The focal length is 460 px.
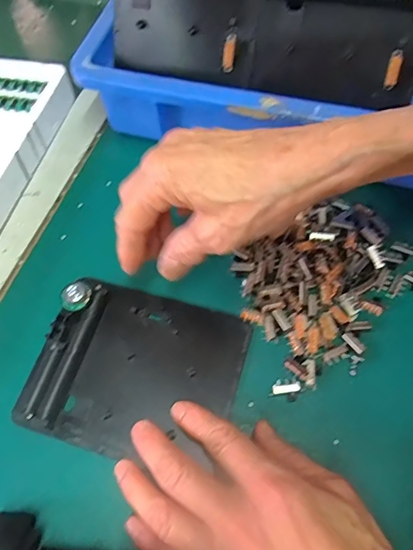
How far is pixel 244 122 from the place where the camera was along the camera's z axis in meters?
0.33

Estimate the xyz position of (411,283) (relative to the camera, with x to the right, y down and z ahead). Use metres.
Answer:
(0.140, 0.006, 0.320)

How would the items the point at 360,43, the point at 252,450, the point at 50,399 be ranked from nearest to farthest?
the point at 252,450
the point at 50,399
the point at 360,43

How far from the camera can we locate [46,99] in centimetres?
39.0

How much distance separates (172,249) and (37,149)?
0.631ft

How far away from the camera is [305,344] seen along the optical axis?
298 millimetres

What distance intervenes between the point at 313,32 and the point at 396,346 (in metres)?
0.22

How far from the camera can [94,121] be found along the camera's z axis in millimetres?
408

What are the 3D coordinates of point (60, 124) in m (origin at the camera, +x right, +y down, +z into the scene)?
(-0.129, -0.132, 0.398)

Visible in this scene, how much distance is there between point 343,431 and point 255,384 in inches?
2.30

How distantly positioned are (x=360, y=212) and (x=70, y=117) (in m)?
0.26

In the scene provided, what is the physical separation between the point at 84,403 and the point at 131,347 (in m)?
0.05

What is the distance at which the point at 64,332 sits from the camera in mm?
301

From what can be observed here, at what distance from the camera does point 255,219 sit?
220mm

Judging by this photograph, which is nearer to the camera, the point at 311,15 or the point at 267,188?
the point at 267,188

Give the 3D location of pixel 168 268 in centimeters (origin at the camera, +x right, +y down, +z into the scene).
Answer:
(-2.3, -0.4, 27.3)

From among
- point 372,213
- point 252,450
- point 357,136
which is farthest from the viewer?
point 372,213

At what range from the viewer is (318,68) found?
32.6 cm

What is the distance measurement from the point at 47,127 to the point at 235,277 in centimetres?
21.2

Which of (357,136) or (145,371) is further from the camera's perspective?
(145,371)

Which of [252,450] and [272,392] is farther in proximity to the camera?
[272,392]

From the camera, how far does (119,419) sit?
281mm

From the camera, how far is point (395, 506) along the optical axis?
0.26 meters
